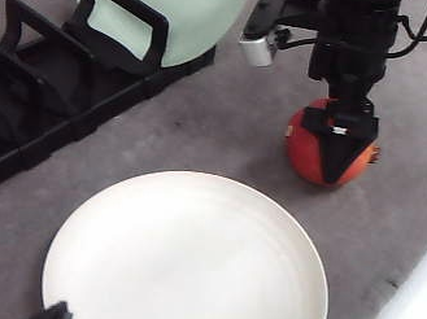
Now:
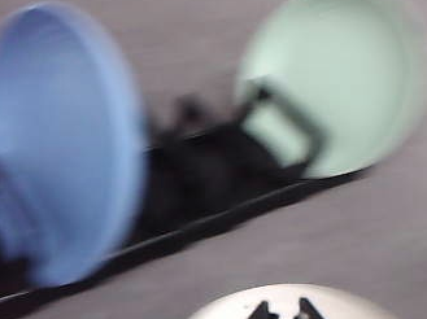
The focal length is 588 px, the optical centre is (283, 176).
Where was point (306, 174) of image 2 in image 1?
[158, 65]
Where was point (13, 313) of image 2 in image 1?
out of view
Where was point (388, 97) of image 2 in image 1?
out of view
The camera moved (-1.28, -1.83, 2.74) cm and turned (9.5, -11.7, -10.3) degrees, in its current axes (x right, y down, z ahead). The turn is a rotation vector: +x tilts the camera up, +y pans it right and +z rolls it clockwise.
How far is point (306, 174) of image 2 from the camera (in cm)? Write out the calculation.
In image 1: (158, 65)
Lens distortion: small
Without the rotation = (158, 65) rotated by (-9.5, 11.7, 10.3) degrees = (293, 156)
Disparity in y = 156 - 174 = -18 px
Pixels from centre = 156 - 176 = -20 px
Depth = (focal length * move down - pixels from centre * move ahead) / disparity = (588 * (-1.83) - (-20) * 2.74) / (-18) = (-1076.04 - (-54.8)) / (-18) = -1021.24 / (-18) = 56.7 cm
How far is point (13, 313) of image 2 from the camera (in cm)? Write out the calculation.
In image 1: out of view, so can't triangulate
Depth ≈ 42.4 cm
